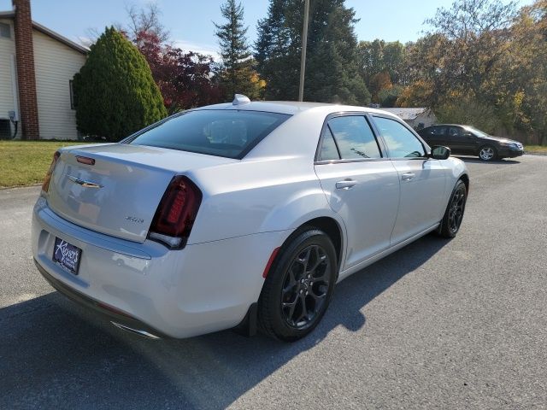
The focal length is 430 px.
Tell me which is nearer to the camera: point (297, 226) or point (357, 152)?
point (297, 226)

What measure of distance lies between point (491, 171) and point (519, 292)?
10.8 meters

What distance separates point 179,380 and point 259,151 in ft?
4.65

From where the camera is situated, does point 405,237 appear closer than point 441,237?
Yes

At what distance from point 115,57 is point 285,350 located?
582 inches

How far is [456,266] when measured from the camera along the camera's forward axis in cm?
434

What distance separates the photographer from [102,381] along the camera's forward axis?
2.33 m

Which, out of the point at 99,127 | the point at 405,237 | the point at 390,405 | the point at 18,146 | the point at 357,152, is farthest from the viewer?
the point at 99,127

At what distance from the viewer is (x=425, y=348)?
2.79 metres

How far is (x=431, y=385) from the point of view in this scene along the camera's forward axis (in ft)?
7.92

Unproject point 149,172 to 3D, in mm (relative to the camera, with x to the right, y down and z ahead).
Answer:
(-652, -169, 2250)

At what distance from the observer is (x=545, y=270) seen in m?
4.31

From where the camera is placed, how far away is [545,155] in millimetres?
24125

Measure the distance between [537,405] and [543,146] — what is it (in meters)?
39.8

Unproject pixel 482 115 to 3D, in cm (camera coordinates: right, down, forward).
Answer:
(1522, -650, 3102)

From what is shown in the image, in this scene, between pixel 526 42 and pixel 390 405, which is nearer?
pixel 390 405

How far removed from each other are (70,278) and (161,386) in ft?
2.59

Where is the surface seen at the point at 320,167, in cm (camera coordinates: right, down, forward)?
(32, -26, 293)

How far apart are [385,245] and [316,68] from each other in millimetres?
39890

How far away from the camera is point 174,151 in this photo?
2.76 metres

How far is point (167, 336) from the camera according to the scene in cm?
220

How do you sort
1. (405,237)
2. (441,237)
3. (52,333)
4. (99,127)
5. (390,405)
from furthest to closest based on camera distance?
(99,127)
(441,237)
(405,237)
(52,333)
(390,405)

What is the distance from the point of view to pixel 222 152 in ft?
8.85
